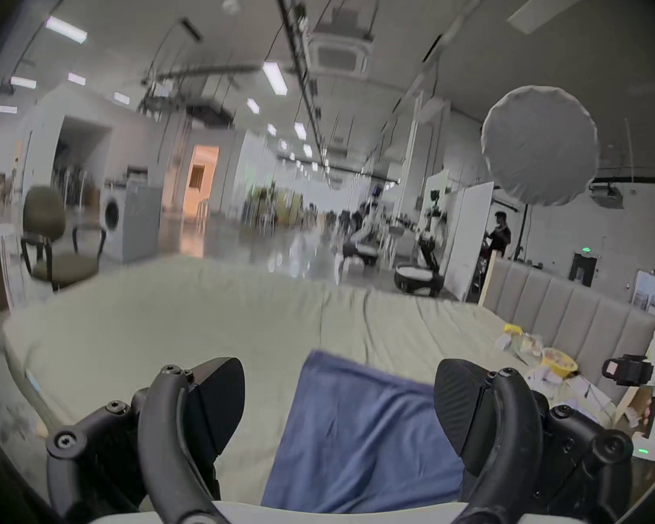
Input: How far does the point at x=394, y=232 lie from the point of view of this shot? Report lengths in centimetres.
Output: Close to 429 centimetres.
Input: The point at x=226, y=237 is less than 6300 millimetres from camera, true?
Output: yes
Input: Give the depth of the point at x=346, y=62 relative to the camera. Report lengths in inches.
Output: Its depth is about 104 inches.
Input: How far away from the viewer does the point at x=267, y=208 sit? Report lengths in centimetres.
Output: Somewhere near 646 centimetres.
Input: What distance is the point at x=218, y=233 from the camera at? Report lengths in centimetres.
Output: Somewhere near 466 centimetres.
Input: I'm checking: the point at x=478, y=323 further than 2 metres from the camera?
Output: no
